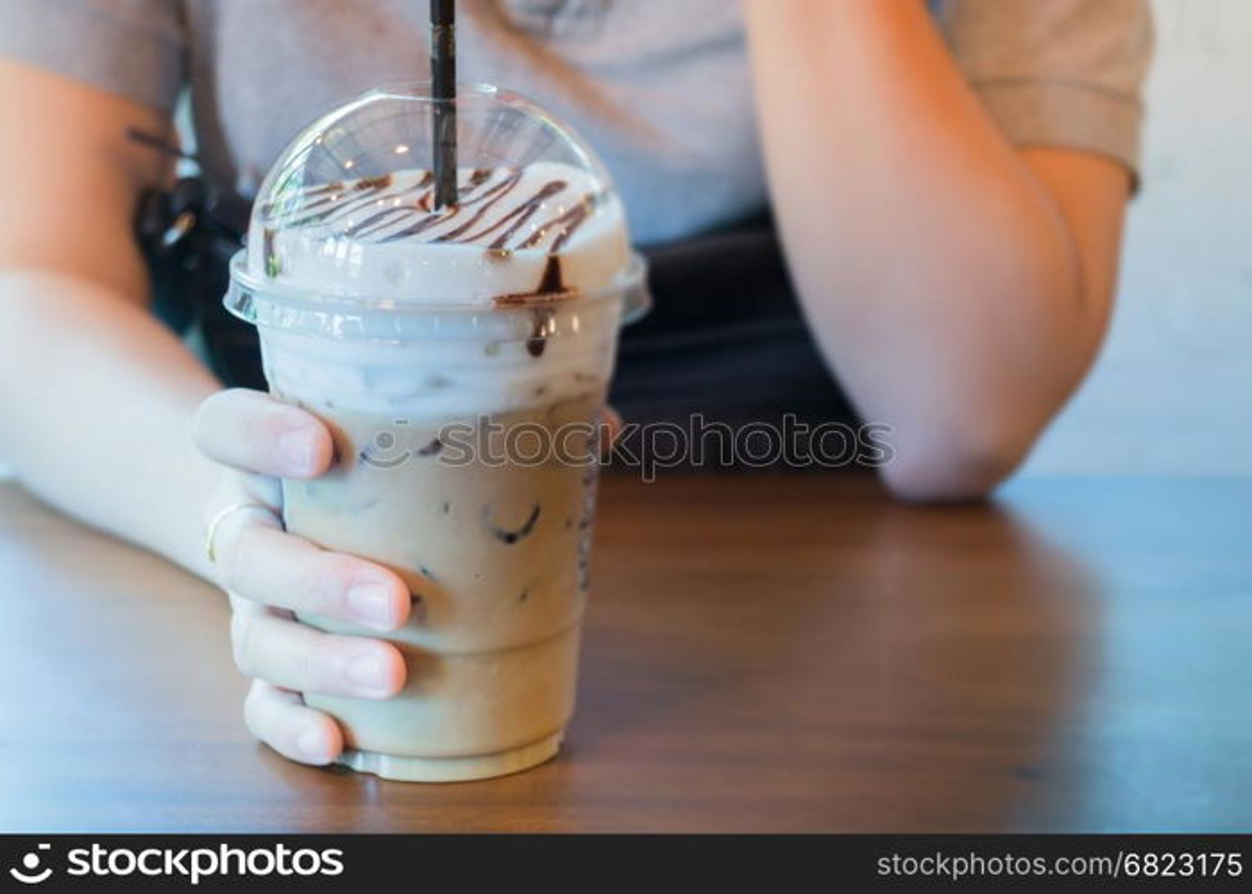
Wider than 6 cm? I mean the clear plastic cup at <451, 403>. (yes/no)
Yes

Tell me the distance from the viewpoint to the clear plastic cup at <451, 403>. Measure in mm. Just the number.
544

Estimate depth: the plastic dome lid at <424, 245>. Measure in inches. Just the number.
21.1

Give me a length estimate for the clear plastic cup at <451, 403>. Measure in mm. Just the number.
165

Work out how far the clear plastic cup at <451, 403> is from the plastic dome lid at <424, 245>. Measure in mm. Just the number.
37

